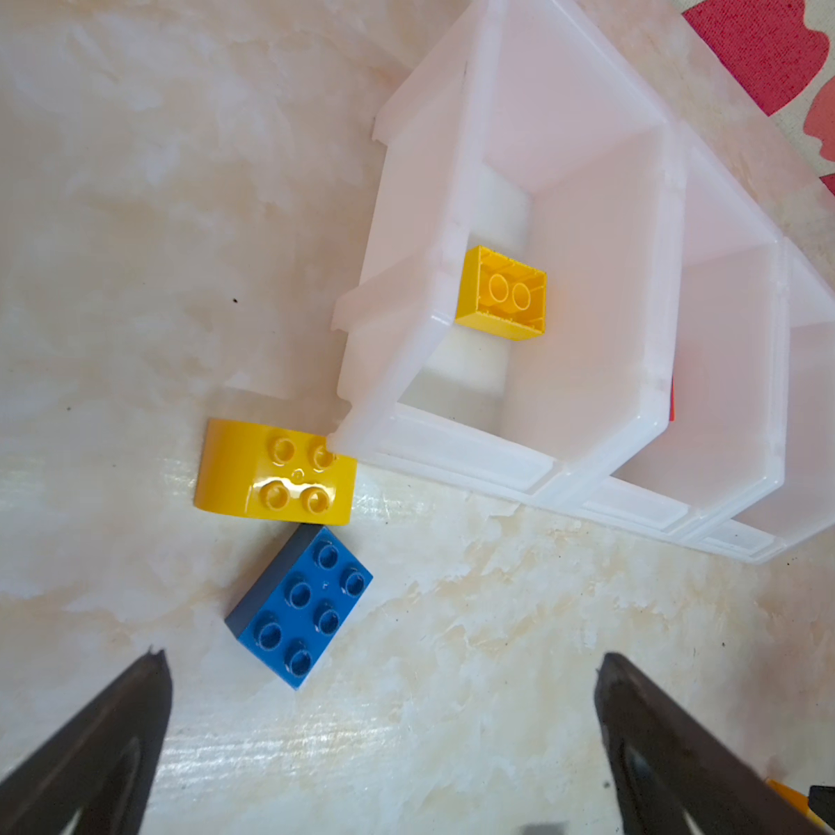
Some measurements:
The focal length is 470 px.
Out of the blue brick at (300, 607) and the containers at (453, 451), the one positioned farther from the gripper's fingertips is the containers.
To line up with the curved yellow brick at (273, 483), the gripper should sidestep left.
